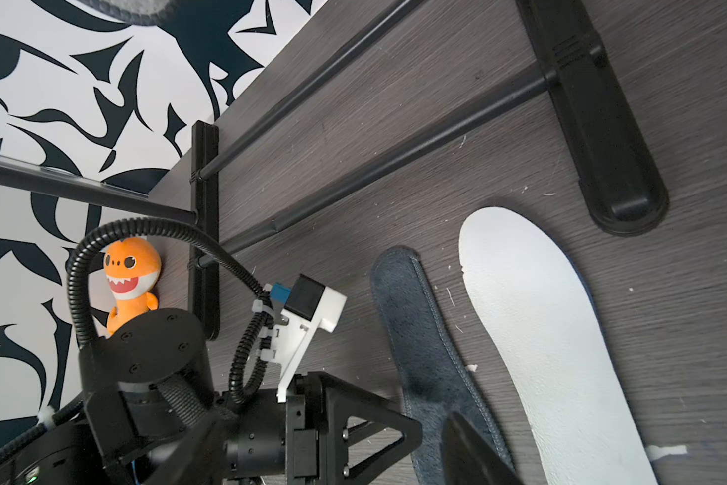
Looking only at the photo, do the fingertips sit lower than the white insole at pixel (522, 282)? yes
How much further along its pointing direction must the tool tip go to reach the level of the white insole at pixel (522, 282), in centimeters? 14.9
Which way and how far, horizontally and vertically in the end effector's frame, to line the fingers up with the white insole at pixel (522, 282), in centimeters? right by 13.7; down by 5.3
